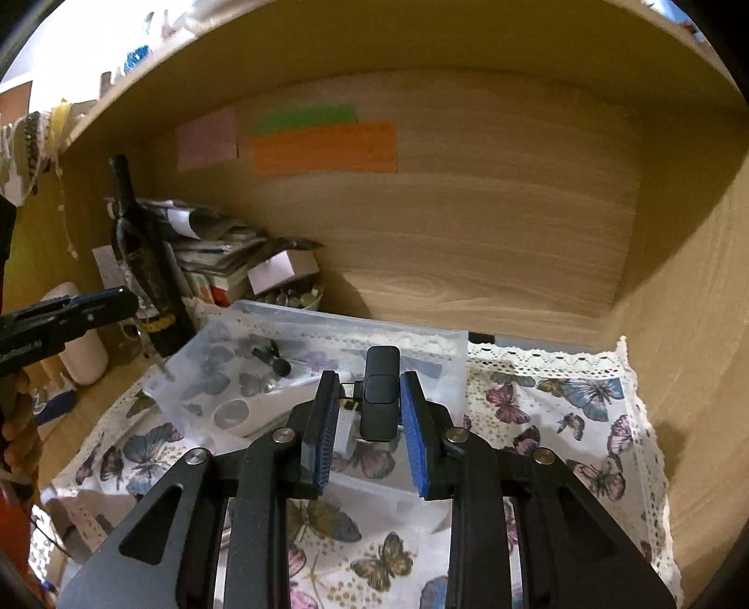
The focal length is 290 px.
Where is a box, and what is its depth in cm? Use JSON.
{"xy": [290, 265], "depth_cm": 34.5}
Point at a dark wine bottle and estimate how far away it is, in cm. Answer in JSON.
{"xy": [136, 241], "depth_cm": 26.6}
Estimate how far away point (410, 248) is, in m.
0.363
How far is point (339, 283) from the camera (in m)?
0.421
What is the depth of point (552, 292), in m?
0.325
